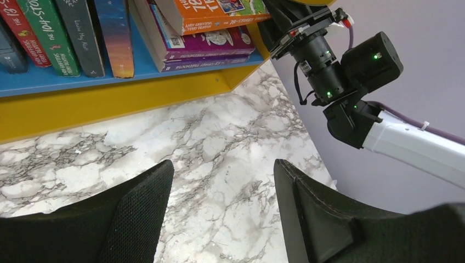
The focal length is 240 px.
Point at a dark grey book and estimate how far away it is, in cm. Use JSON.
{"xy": [82, 33], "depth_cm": 22.7}
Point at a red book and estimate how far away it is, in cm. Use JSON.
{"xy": [22, 30], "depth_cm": 21.4}
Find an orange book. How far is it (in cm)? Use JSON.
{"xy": [208, 16], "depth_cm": 30.7}
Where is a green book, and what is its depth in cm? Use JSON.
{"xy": [50, 35], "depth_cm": 21.6}
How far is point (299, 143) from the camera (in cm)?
74.9
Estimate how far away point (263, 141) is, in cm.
65.4
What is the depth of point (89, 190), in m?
0.37
